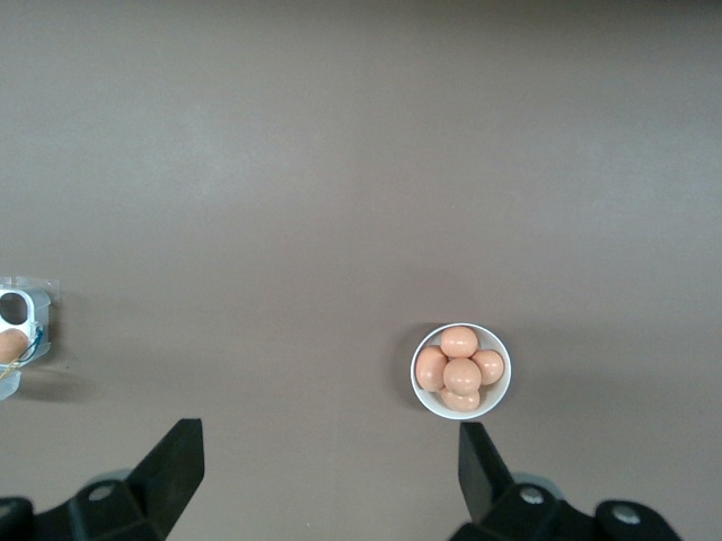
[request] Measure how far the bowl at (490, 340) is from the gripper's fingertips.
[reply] roughly 39.4 cm
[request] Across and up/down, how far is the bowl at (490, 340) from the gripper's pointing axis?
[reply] right: 16.6 cm, down: 6.4 cm
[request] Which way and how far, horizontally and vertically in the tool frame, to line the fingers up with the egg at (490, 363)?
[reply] right: 16.2 cm, down: 8.6 cm
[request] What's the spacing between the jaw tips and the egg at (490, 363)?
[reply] roughly 38.3 cm
